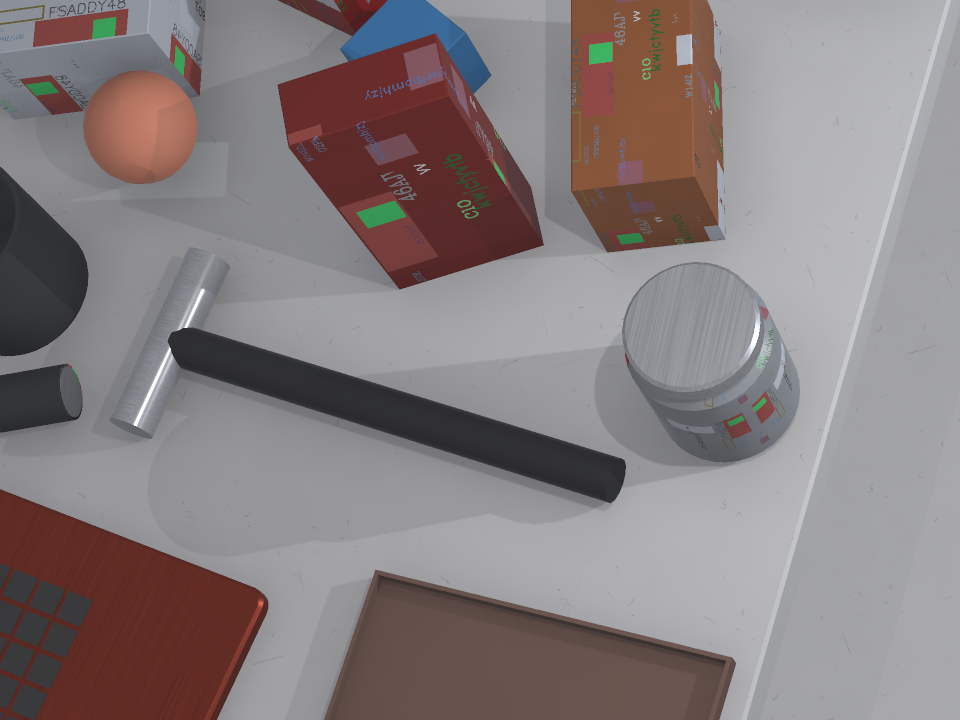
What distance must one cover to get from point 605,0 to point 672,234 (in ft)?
0.436

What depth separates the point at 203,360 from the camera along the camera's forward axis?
4.958 ft

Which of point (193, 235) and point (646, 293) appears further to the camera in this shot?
point (193, 235)

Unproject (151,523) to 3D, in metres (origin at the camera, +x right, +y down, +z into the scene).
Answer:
(-0.186, 0.092, 1.508)

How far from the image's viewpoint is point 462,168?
140.9cm

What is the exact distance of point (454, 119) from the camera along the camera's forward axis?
136.3 centimetres

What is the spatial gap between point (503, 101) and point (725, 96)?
5.17 inches

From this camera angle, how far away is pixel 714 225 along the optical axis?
145.5cm

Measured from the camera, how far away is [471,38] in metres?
1.569

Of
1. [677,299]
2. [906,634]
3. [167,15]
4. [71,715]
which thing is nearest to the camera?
[677,299]

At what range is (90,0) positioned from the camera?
1.559m

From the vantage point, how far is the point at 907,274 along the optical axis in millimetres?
2363

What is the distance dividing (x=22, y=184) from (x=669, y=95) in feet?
1.409

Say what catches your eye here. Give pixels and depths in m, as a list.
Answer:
- ball (140, 127): 1.539 m
- jar (710, 362): 1.334 m

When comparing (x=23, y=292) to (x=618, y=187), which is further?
(x=23, y=292)

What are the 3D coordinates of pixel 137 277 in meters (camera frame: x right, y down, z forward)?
(-0.202, -0.049, 1.573)

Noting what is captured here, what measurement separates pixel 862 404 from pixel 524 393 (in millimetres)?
911

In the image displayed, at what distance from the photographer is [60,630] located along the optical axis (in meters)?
1.484
